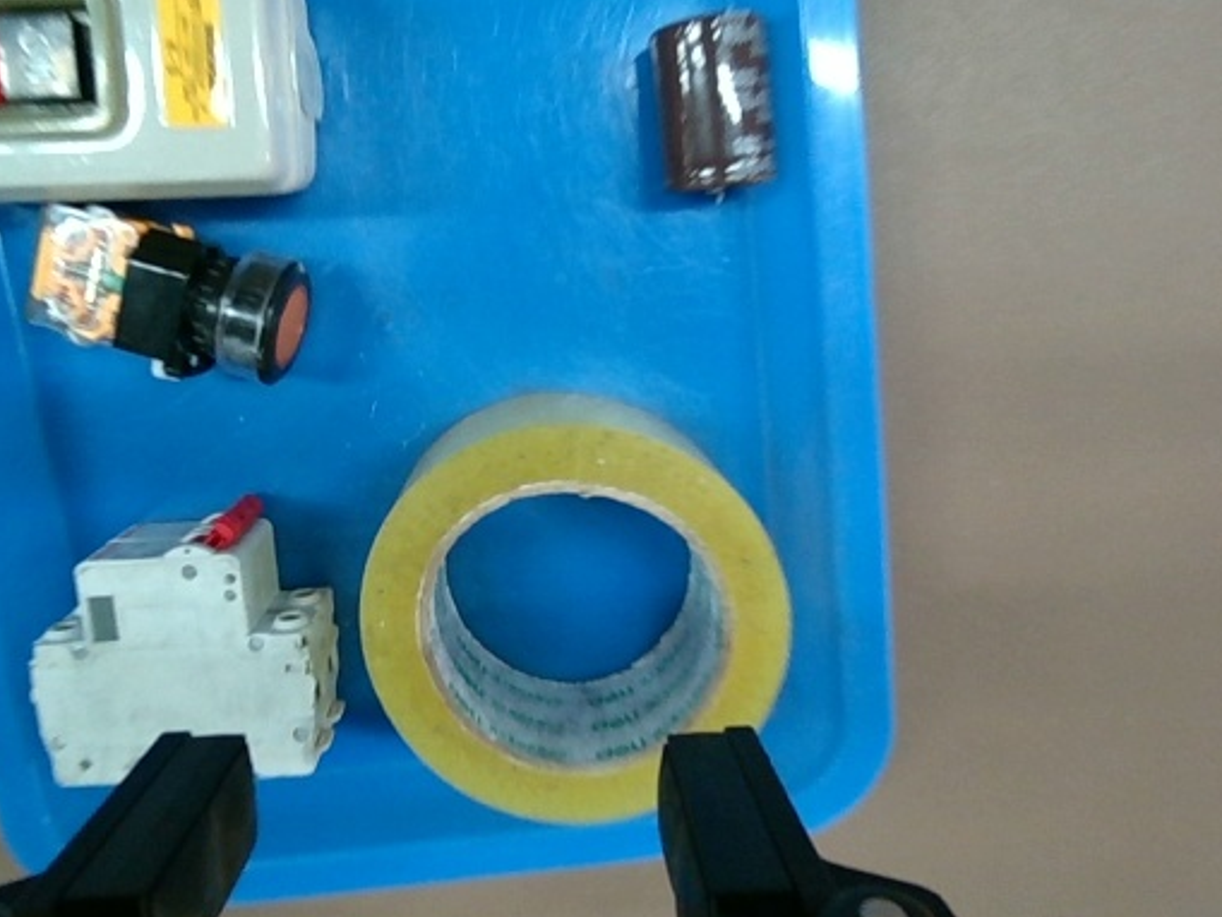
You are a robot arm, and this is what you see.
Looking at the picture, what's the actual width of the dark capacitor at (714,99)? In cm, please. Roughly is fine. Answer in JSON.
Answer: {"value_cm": 3}
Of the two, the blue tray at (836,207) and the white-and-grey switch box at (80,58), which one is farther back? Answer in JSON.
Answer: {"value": "blue tray"}
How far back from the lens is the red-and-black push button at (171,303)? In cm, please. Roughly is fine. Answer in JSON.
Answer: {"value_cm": 24}
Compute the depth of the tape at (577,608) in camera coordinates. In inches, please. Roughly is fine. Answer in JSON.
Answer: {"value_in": 12}
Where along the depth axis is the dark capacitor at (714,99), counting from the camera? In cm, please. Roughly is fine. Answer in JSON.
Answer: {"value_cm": 24}
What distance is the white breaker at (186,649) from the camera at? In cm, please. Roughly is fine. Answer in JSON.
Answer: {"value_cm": 25}
